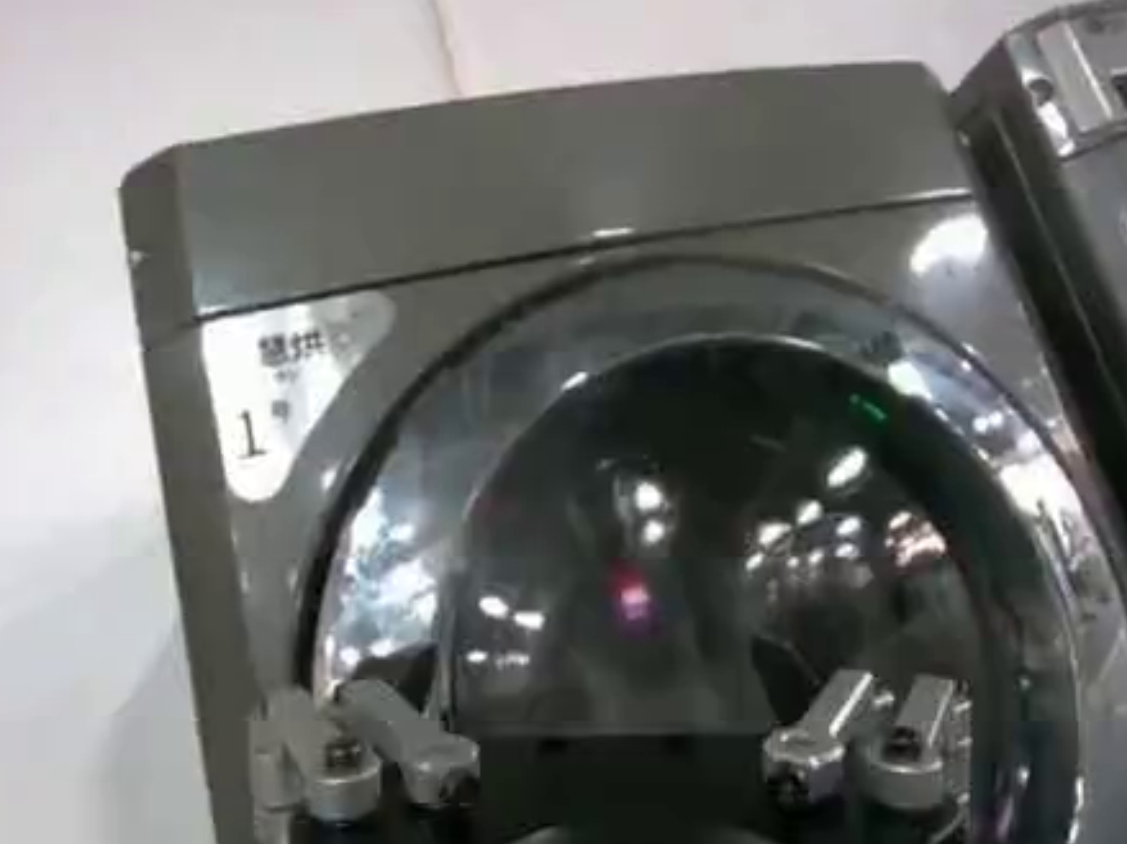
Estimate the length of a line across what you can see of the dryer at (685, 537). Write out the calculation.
Real size ≈ 57.0 cm
Edges: (182, 606), (1096, 481)
Apparent size = √((1096 - 182)² + (606 - 481)²) = 923 px
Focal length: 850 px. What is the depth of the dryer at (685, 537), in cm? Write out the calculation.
Distance from the camera = focal length × real size / apparent size = 850 × 57.0 / 923 = 52.5 cm
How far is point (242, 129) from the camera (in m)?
1.224
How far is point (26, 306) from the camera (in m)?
1.105
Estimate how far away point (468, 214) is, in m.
0.546
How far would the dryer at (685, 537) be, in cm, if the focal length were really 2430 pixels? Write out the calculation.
Distance from the camera = focal length × real size / apparent size = 2430 × 57.0 / 923 = 150.1 cm
